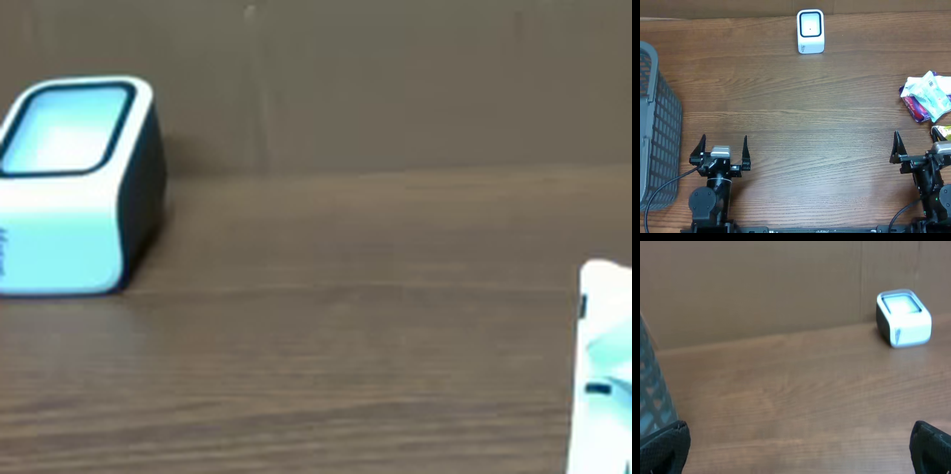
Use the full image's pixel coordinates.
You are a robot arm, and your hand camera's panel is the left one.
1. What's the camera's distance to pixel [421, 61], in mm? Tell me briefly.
The estimated depth of pixel [421, 61] from the camera is 601 millimeters.
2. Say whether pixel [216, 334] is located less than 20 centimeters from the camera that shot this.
No
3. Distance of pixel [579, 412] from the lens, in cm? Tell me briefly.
The distance from the camera to pixel [579, 412] is 28.0 centimeters.
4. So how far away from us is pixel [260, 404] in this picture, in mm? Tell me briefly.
Pixel [260, 404] appears at a camera distance of 427 millimeters.
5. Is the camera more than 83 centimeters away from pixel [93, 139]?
No
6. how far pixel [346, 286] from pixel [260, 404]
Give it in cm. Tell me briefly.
Pixel [346, 286] and pixel [260, 404] sit about 10.7 centimeters from each other.
